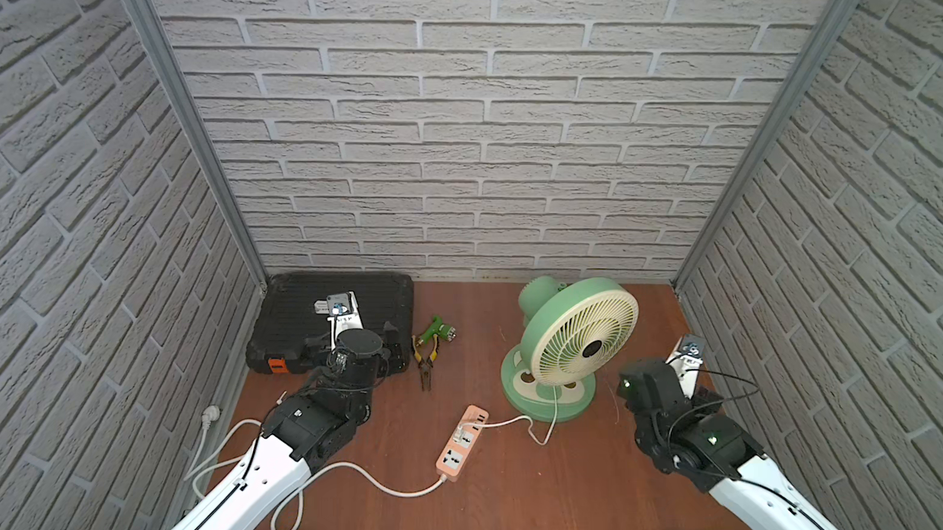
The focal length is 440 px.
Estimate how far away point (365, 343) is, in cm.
54.1
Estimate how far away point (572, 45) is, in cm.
80.6
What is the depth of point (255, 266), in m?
1.192
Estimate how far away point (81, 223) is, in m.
0.642
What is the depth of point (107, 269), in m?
0.695
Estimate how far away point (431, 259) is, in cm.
121.3
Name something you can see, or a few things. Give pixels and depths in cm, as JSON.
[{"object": "green spray nozzle", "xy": [437, 326], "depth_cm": 109.2}]
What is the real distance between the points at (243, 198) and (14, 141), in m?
0.535
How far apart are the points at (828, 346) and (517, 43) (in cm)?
78.1
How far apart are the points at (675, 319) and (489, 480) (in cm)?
68.2
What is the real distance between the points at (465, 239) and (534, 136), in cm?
31.6
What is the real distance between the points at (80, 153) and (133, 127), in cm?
14.6
